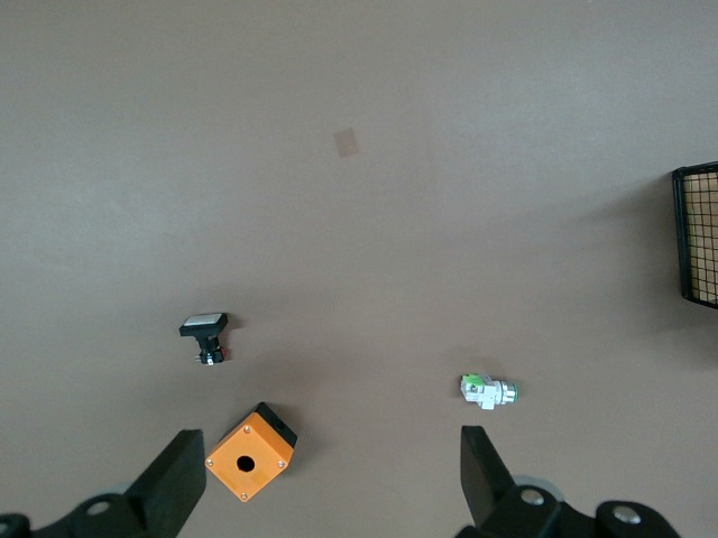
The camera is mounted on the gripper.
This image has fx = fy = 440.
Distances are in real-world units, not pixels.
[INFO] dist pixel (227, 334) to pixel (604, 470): 522 millimeters.
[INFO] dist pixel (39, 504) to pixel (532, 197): 779 millimeters.
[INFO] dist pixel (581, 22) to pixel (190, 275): 543 millimeters.
